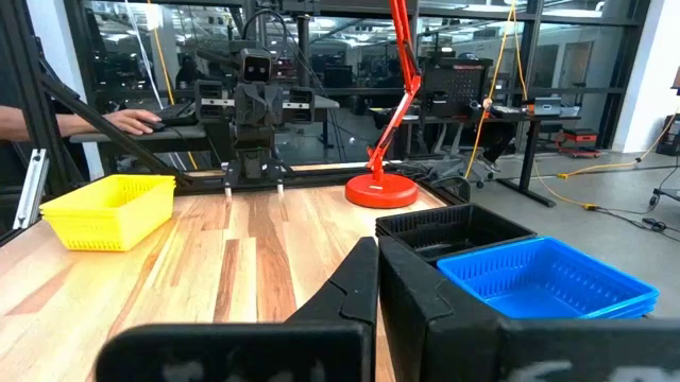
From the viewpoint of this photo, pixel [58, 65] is 3.040 metres away.
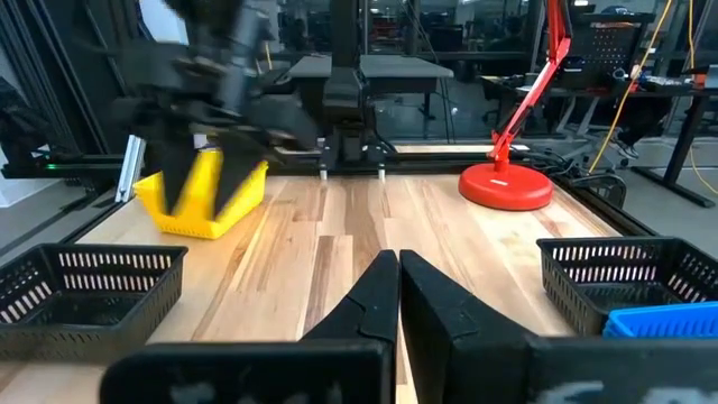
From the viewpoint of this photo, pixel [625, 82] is 2.115 metres away.
